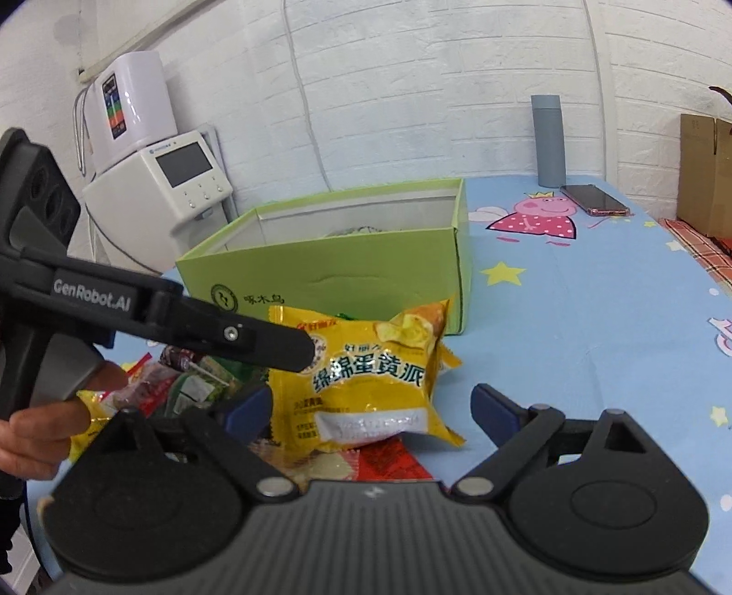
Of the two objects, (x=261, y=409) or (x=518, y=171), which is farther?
(x=518, y=171)

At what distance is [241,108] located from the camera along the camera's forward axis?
747mm

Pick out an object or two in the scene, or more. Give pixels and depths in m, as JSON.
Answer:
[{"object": "bench", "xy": [572, 321], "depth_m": 0.254}]

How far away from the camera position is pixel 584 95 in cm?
52.4

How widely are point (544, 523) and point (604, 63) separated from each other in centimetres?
82.2

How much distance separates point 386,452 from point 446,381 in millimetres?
87

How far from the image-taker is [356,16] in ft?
1.828

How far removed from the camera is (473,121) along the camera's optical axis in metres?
0.641

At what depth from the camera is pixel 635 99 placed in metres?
0.478

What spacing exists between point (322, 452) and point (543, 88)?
0.759 metres

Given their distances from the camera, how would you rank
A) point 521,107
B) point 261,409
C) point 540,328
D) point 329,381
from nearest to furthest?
point 261,409, point 329,381, point 540,328, point 521,107

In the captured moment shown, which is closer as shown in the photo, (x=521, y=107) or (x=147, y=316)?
(x=147, y=316)

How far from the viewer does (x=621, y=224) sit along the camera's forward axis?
389mm

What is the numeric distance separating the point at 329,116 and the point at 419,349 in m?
0.733

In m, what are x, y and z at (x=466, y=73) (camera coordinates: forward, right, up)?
(0.583, 0.187, 0.490)

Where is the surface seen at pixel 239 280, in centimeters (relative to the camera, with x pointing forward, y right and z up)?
(30.3, -13.0, 2.4)

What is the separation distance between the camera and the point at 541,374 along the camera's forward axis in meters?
0.217

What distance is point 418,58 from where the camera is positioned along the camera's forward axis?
59.1cm
